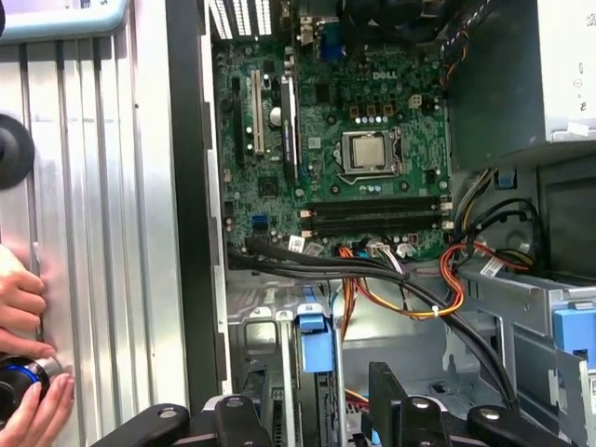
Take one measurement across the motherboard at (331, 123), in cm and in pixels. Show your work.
True size ≈ 21.3 cm
Opposite edges: (328, 44), (337, 243)
Size in the image = √((337 − 328)² + (243 − 44)²) = 199 px
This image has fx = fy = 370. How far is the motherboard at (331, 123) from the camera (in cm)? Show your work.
Distance = focal length × true size ÷ size in the image = 370 × 21.3 ÷ 199 = 39.6 cm
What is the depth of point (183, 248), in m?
0.24
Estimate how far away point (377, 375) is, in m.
0.14
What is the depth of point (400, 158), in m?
0.40
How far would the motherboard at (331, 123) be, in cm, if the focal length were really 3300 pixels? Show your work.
Distance = focal length × true size ÷ size in the image = 3300 × 21.3 ÷ 199 = 353.2 cm
